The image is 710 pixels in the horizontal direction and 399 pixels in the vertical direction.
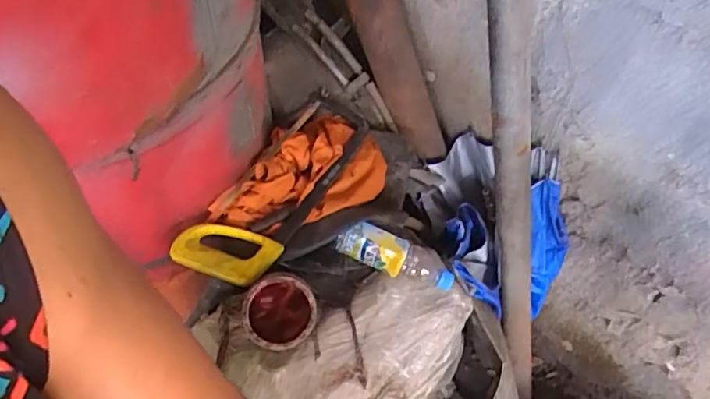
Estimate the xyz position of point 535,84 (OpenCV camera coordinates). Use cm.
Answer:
(31.1, -19.8, 98.3)

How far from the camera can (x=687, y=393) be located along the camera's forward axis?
3.662ft

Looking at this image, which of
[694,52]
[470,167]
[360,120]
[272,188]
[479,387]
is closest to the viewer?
[694,52]

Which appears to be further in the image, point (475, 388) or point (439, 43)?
point (475, 388)

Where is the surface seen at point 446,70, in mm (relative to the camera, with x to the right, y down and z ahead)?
(179, -252, 1114)

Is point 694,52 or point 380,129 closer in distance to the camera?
point 694,52

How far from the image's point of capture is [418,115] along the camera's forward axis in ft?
3.561

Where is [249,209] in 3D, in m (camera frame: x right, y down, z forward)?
(-0.165, 0.015, 0.891)

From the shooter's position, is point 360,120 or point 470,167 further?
point 470,167

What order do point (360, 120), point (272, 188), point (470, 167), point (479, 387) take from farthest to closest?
point (479, 387)
point (470, 167)
point (360, 120)
point (272, 188)

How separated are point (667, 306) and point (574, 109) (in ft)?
1.342

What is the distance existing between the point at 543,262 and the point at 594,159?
0.241 m

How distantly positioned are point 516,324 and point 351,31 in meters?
0.671

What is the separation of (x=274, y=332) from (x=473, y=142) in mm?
545

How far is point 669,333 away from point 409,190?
559 millimetres

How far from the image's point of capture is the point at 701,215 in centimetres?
88.4

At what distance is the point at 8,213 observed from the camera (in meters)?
0.192

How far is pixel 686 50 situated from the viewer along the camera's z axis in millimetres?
767

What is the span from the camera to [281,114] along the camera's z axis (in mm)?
1051

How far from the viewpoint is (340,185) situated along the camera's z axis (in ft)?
3.063

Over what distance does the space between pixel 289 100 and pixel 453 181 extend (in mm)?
363

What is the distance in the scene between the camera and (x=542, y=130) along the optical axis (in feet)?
3.357

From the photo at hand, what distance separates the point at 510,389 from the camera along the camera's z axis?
100.5cm
